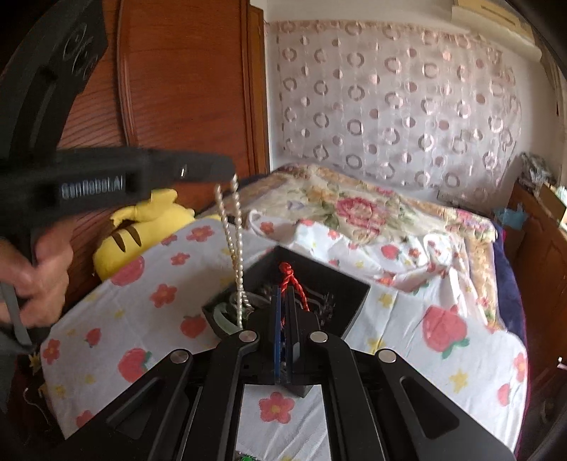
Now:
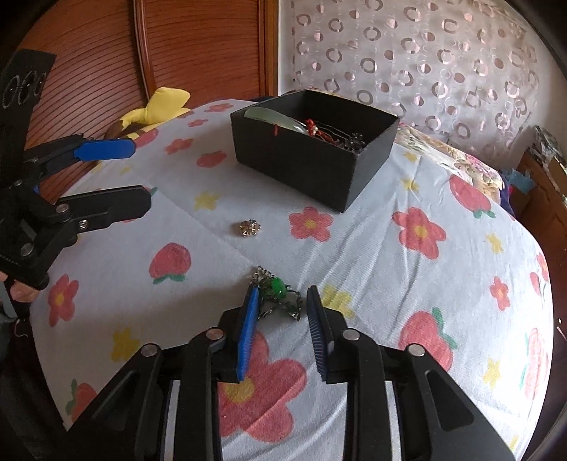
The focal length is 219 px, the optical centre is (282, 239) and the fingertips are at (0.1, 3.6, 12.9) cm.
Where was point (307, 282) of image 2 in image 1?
[270, 455]
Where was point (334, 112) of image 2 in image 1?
[305, 276]
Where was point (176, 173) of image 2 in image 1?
[165, 337]
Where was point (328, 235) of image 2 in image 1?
[289, 418]
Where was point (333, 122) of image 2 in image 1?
[307, 282]
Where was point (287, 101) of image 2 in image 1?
[261, 266]
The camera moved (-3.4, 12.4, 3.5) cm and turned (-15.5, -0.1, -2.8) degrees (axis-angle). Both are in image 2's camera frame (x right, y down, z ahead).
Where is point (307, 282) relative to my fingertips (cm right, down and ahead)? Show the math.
Match in image 1: (270, 455)
Lens distortion: too large to triangulate
Estimated depth ≈ 13.6 cm
Right of the camera = (x - centre x) · depth / focal length = (307 - 282) · 13.6 / 219 = 1.6 cm
Down from the camera = (y - centre y) · depth / focal length = (282 - 239) · 13.6 / 219 = 2.7 cm
From the fingertips = (right, down, depth) - fingertips = (1.6, 2.7, 13.6) - (0.1, 3.6, 12.9) = (1.5, -0.9, 0.7) cm
Between the fingers? maybe
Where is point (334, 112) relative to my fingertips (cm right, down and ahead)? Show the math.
Match in image 1: (305, 276)
Lens distortion: too large to triangulate
Estimated depth ≈ 22.7 cm
Right of the camera ≈ 6.2 cm
Down from the camera ≈ -15.3 cm
From the fingertips = (right, down, depth) - fingertips = (6.2, -15.3, 22.7) - (0.1, 3.6, 12.9) = (6.1, -18.9, 9.8) cm
Between the fingers? no
